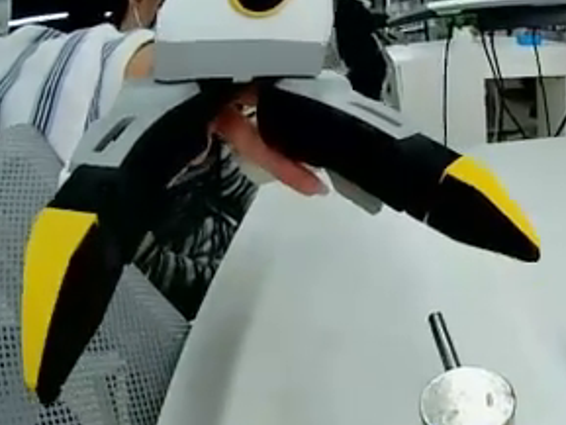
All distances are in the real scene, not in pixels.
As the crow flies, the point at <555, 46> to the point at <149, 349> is 1920 millimetres.
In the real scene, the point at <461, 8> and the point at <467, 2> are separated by 10 millimetres, point to point.
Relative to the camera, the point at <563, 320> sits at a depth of 151 millimetres.
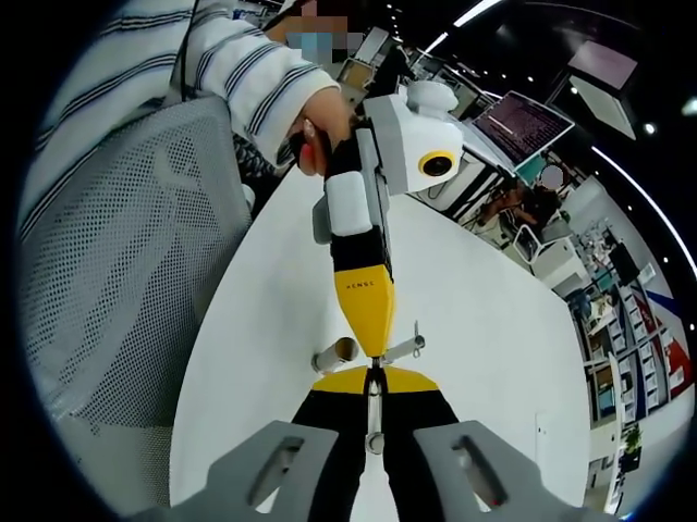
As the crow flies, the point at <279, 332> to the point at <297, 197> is 206 millimetres.
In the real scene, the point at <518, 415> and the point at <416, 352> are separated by 306 millimetres, point to point.
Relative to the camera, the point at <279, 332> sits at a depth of 210 millimetres.
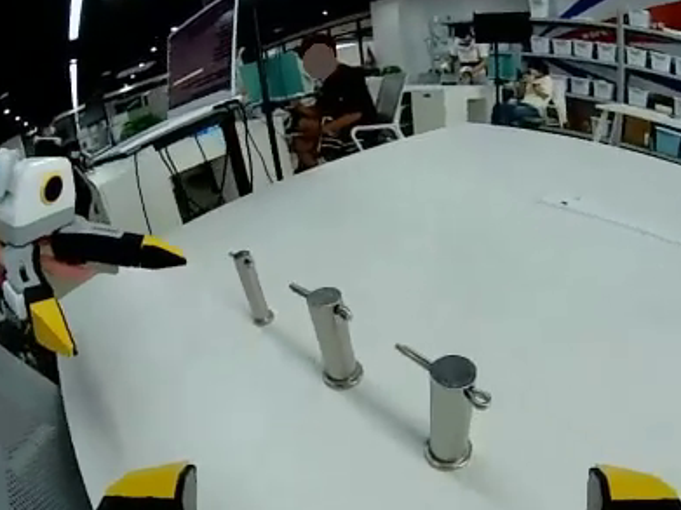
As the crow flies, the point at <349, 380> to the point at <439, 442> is 80 millimetres.
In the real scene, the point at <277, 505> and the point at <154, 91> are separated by 6085 millimetres, point to point.
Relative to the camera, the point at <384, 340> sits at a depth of 255 millimetres.
